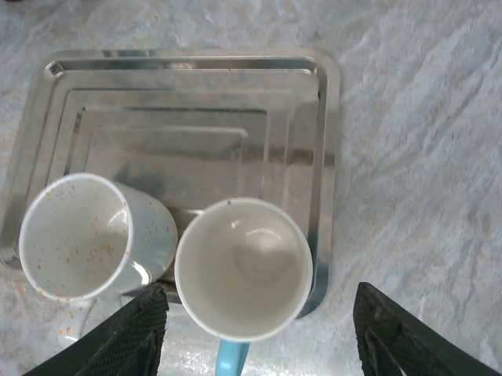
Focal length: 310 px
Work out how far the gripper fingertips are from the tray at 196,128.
0.251m.
